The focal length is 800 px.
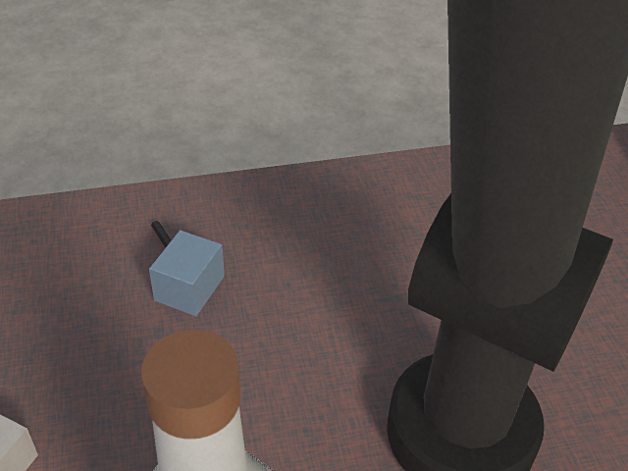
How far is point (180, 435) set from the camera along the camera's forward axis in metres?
0.246

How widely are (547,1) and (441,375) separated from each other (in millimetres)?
324

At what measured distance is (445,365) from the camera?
1.616 ft

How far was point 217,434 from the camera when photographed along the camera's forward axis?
0.251 m

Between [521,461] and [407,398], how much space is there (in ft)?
0.275

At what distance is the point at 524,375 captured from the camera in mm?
483

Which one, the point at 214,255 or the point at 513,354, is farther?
the point at 214,255

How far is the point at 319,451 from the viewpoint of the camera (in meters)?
0.562

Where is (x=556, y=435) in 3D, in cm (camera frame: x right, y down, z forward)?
(17.5, 14.4, 57.9)

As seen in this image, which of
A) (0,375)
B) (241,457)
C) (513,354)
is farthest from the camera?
(0,375)

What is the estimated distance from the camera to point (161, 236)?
700mm

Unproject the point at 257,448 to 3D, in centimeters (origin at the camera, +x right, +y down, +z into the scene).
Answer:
(-4.0, 15.1, 56.2)

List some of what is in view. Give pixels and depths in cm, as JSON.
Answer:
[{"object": "block", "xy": [187, 272], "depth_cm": 62.5}]

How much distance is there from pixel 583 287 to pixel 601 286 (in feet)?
0.985

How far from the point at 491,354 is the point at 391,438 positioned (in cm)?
13.2

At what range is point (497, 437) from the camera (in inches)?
20.78

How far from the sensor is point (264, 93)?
1986mm
